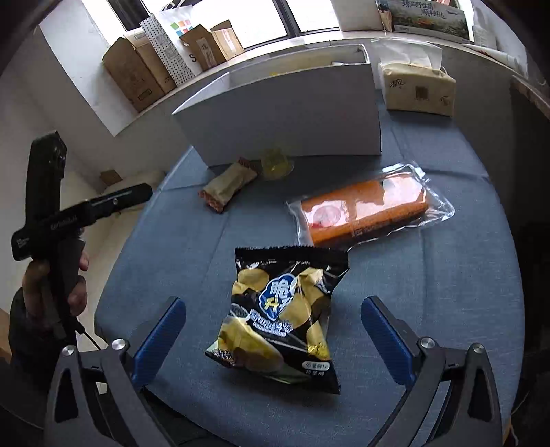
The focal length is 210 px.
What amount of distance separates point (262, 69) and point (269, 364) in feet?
1.54

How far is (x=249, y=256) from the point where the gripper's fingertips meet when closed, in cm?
5.9

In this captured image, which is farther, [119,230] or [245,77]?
[119,230]

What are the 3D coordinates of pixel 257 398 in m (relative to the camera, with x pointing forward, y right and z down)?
(0.132, -0.010, 0.126)

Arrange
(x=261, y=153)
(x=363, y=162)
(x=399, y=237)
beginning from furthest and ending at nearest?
(x=261, y=153), (x=363, y=162), (x=399, y=237)

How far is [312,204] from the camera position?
0.20 meters

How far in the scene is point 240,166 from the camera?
27.6 cm

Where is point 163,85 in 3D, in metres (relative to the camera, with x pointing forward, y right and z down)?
(0.618, -0.445, -0.633)

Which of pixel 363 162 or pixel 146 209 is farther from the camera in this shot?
pixel 146 209

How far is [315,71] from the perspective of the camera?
0.531ft

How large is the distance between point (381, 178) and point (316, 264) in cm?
11.9

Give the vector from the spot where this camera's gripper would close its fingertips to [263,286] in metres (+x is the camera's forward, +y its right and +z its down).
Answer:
(0.029, -0.007, 0.000)

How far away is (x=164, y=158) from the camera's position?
2.402ft

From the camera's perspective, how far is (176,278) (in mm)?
232

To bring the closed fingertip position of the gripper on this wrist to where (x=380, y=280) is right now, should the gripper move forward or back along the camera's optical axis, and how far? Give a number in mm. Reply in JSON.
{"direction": "forward", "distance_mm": 22}

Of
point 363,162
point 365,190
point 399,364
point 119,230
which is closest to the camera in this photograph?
point 399,364

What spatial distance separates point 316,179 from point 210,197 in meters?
0.14

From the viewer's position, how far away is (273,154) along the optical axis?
0.823ft

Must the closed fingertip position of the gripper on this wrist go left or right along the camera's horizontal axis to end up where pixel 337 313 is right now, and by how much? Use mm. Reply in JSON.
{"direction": "right", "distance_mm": 50}

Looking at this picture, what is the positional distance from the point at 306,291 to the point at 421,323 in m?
0.10

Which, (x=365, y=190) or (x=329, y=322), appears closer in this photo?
(x=329, y=322)

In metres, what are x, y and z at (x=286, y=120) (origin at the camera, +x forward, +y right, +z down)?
(0.229, 0.018, -0.143)

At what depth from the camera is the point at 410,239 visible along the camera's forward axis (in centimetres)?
15.7

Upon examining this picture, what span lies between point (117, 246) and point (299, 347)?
41.63 inches

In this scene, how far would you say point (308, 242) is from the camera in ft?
0.61

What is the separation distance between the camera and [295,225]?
0.21 meters

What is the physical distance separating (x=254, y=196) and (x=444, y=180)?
23.3 centimetres
